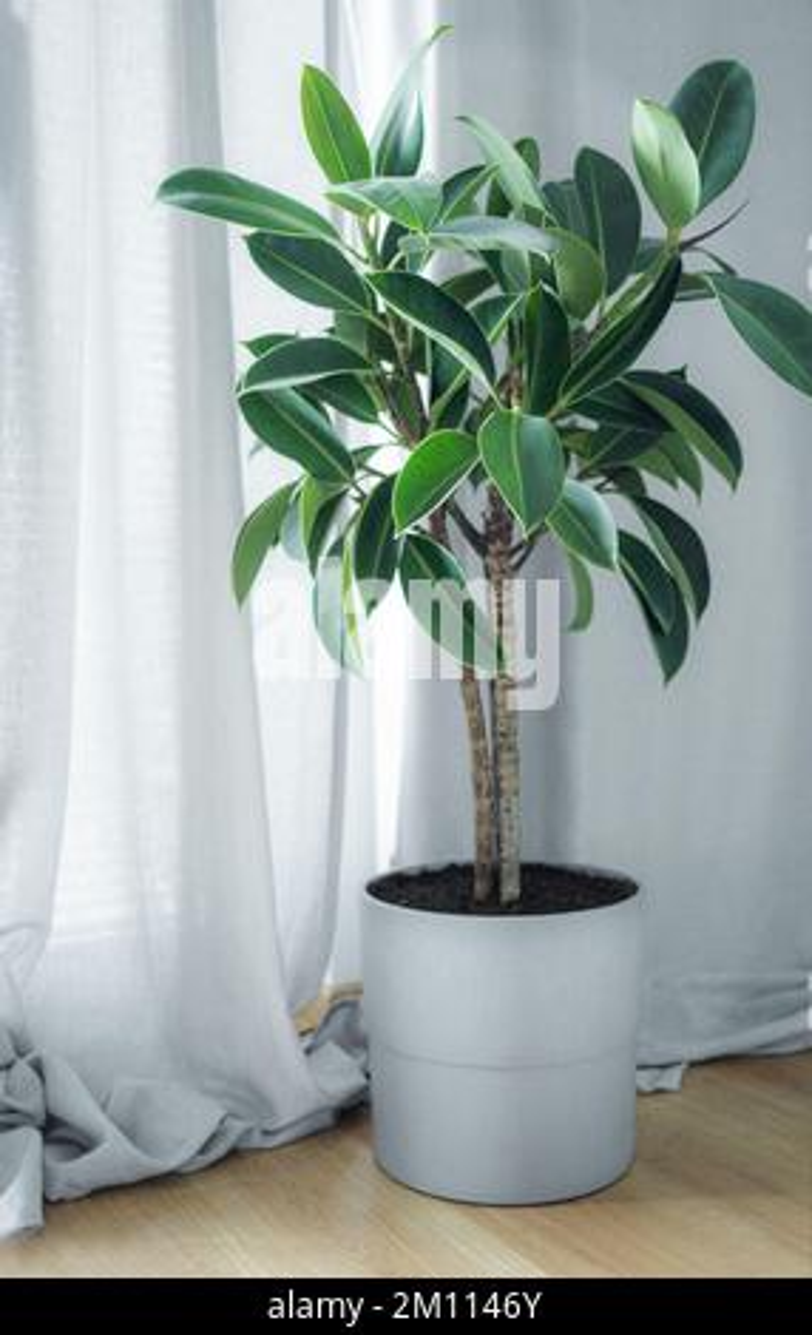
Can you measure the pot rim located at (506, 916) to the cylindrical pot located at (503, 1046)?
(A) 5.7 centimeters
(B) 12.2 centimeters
B

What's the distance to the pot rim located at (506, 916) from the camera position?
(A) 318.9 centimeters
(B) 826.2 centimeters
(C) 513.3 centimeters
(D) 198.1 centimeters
D

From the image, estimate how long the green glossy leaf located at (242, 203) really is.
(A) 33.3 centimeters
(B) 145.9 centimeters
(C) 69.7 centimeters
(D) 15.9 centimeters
D

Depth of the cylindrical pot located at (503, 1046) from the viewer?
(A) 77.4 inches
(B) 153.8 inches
A

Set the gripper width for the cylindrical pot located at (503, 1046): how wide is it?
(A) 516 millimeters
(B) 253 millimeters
B

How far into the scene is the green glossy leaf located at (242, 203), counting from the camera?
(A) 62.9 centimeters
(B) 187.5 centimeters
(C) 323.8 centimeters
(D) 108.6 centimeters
B

